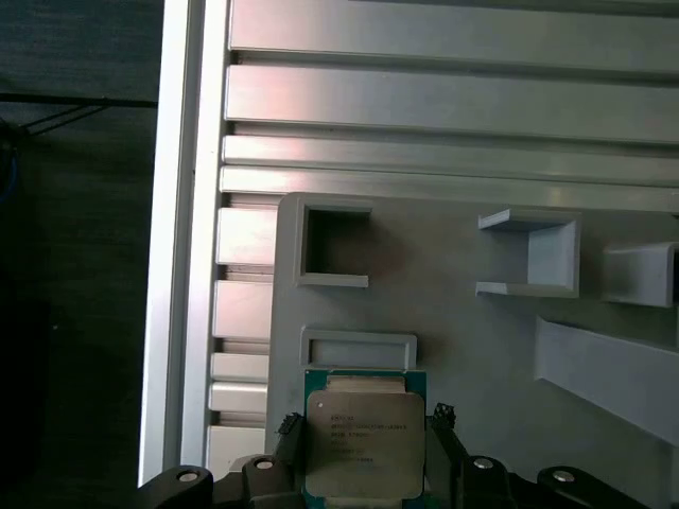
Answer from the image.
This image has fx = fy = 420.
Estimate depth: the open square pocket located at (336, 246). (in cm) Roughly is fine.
22
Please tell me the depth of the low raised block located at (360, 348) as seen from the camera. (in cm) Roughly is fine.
21
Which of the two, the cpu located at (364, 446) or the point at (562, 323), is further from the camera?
point at (562, 323)
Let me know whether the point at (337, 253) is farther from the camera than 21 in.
no
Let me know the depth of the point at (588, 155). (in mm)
231
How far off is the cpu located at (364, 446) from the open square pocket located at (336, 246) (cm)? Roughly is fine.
10
